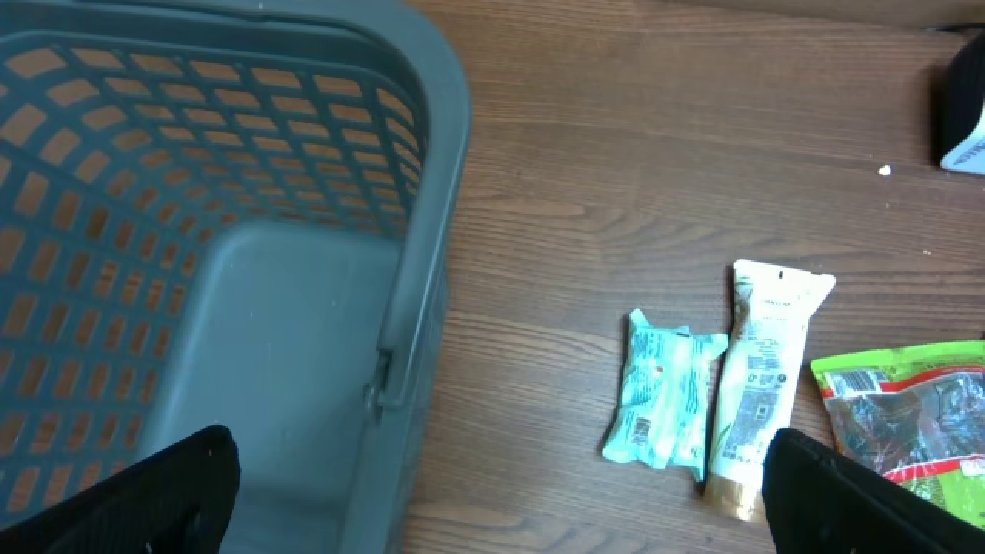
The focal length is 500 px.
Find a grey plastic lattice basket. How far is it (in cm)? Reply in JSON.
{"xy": [234, 136], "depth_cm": 32.7}
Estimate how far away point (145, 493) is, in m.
0.07
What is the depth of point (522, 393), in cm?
44.2
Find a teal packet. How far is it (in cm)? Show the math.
Pixel: (657, 431)
Endpoints: (652, 466), (680, 328)
Size in pixels = sqrt((680 - 652)^2 + (466 - 328)^2) = 141 px
Actual size ≈ 11.5 cm
Distance = focal length * actual size / size in pixels = 500 * 11.5 / 141 = 40.8 cm
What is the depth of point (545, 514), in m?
0.42
